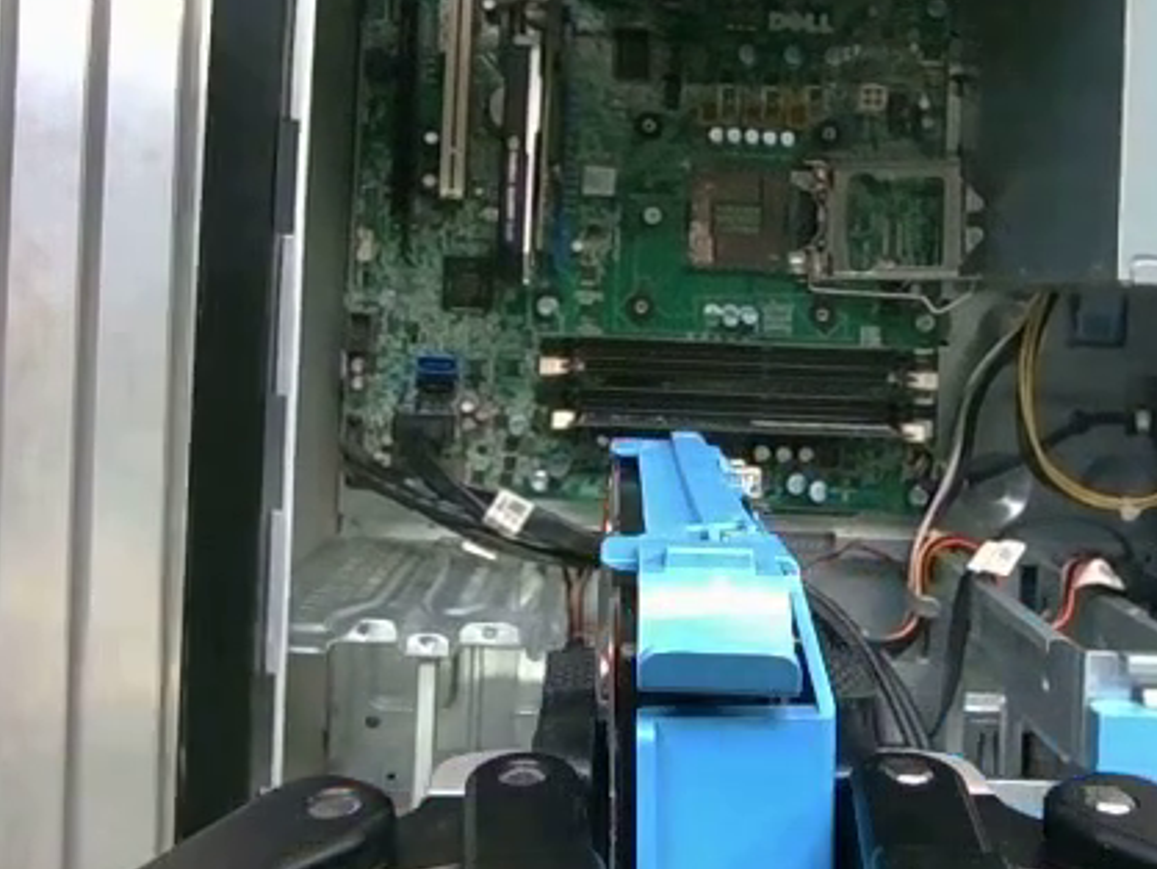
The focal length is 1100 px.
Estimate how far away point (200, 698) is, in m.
0.293
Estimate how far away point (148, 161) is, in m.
0.470
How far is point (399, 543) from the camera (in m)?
0.442
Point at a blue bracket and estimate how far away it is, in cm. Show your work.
Pixel: (732, 673)
Edge pixels: (640, 692), (827, 674)
Span in the image = sqrt((827 - 640)^2 + (692 - 674)^2) = 188 px
Physical span: about 2.2 cm
Depth = focal length * physical span / span in the image = 1100 * 2.2 / 188 = 12.9 cm
